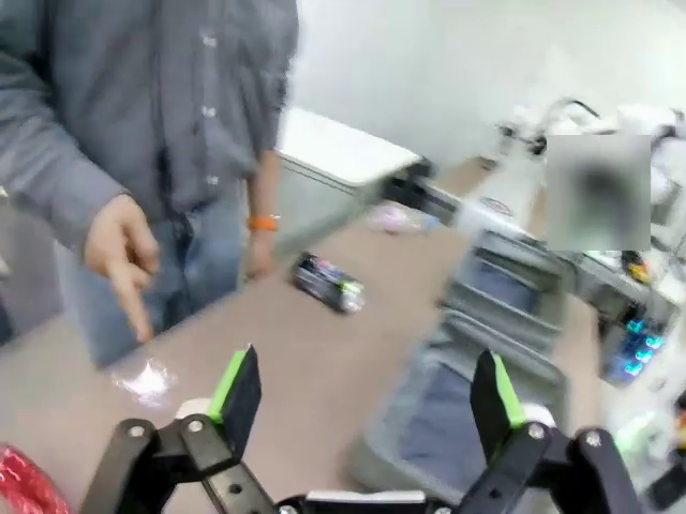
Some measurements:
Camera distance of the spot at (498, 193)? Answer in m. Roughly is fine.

2.0 metres

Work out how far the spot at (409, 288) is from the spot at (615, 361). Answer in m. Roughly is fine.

2.1 metres

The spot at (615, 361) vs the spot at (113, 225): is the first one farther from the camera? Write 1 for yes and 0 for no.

1

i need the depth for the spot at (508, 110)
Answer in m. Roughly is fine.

3.0 metres

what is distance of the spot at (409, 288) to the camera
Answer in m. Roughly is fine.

0.7 metres

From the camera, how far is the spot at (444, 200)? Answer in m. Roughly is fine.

1.8 metres

